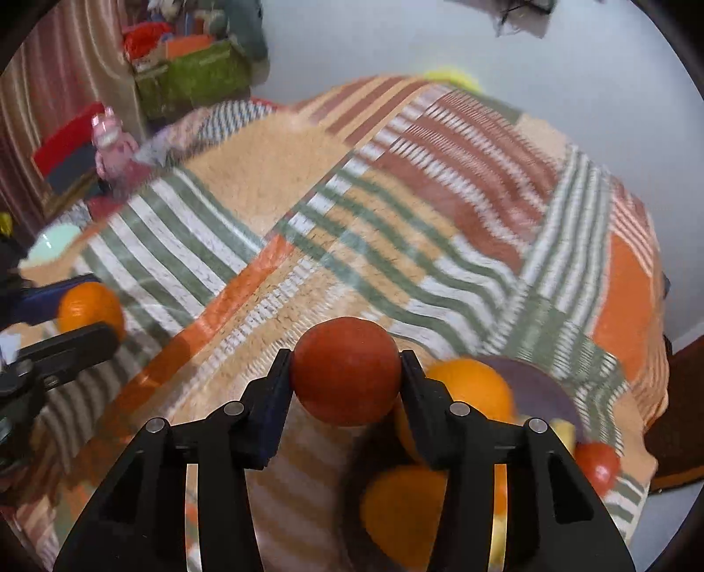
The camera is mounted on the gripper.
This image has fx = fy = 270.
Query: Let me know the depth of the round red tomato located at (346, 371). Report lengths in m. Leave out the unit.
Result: 0.094
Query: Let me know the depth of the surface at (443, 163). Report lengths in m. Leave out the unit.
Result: 0.240
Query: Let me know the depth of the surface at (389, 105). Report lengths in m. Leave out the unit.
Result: 0.260
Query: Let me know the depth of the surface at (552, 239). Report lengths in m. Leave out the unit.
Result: 0.234
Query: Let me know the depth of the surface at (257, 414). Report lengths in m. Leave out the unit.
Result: 0.075
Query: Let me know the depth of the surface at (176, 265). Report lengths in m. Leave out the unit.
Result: 0.189
